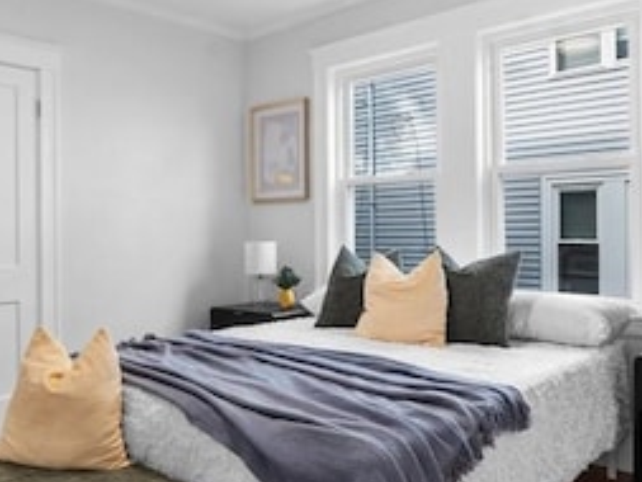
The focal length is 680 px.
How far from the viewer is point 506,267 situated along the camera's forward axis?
3069 mm

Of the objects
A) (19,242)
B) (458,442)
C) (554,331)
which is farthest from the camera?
(19,242)

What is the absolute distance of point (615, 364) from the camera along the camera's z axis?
2913 millimetres

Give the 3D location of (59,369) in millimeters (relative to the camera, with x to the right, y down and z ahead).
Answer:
(-797, 387, 1983)

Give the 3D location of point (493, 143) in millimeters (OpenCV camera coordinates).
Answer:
(876, -511, 3621)

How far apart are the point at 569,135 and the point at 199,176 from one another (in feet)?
7.40

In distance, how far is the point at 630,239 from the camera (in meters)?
3.21

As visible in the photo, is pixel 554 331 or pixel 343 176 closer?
pixel 554 331

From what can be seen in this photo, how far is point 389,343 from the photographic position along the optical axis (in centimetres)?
301

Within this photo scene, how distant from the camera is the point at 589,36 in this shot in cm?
333

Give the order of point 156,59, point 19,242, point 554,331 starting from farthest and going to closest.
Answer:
point 156,59 → point 19,242 → point 554,331

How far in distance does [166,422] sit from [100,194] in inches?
88.4

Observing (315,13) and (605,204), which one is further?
(315,13)

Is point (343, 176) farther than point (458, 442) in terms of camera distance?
Yes

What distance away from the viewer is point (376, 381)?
2.17 m

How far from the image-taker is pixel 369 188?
4180mm

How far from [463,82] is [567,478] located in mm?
2047

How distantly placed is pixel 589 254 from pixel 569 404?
1.08 metres

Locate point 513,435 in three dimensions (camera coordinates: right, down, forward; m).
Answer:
(0.57, 0.58, 2.12)

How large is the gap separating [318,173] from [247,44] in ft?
3.84

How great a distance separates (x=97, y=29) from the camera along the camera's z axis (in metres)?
3.82

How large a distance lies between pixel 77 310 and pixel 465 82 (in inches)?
97.3

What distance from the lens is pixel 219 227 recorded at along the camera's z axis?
4.57m
